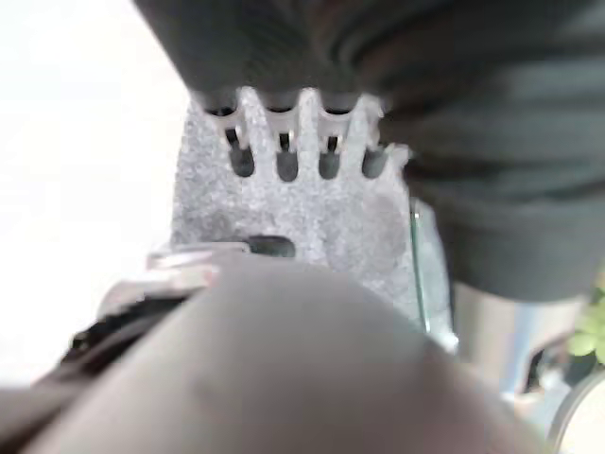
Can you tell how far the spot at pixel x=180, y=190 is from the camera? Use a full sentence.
The depth at the spot at pixel x=180, y=190 is 56.5 centimeters.

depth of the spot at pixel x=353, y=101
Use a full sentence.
Relative to the camera, the spot at pixel x=353, y=101 sits at a depth of 12.1 centimeters.

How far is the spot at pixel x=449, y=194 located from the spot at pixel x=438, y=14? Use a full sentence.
The straight-line distance between the spot at pixel x=449, y=194 and the spot at pixel x=438, y=14 is 2.9 centimeters.

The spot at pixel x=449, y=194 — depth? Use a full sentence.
From the lens, the spot at pixel x=449, y=194 is about 5.7 centimeters away.

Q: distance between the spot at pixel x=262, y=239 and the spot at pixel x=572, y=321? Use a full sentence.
Between the spot at pixel x=262, y=239 and the spot at pixel x=572, y=321, the distance is 55.1 centimeters.

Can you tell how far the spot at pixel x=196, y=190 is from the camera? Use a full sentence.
The distance between the camera and the spot at pixel x=196, y=190 comes out to 56.9 centimeters.

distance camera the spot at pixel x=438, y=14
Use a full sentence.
The distance between the camera and the spot at pixel x=438, y=14 comes out to 4.2 centimeters.

